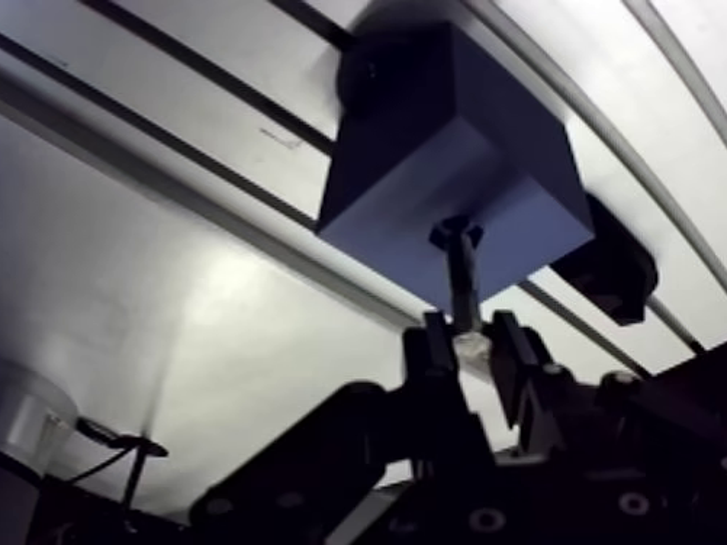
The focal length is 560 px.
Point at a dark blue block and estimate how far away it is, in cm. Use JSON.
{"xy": [453, 144], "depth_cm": 16.8}
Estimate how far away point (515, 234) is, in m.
0.20
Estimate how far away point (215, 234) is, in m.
0.30
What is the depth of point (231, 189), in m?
0.29
